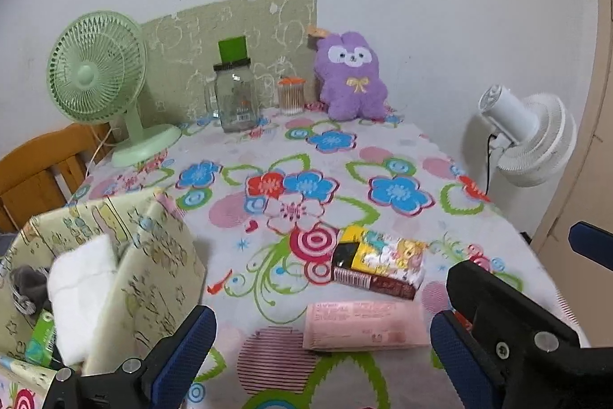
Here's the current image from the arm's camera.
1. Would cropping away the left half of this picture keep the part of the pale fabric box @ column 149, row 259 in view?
no
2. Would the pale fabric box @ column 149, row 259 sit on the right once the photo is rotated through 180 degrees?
yes
